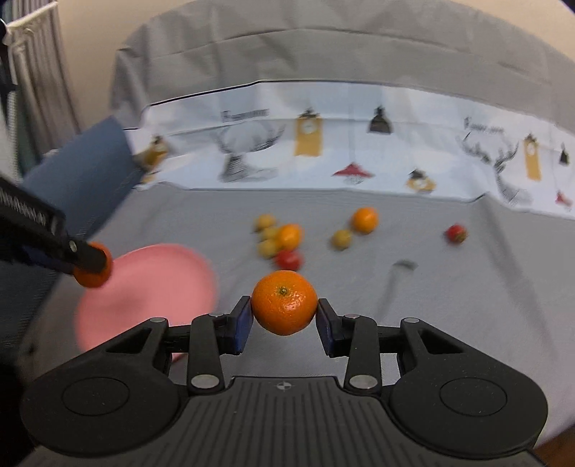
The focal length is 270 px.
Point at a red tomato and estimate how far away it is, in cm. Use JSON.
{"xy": [286, 260], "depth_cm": 34.2}
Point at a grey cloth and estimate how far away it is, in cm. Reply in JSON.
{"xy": [500, 292], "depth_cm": 27.8}
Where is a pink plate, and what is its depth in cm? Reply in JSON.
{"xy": [168, 281], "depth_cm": 33.6}
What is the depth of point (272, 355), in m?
0.260
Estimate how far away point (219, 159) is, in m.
0.587
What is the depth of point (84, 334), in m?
0.261
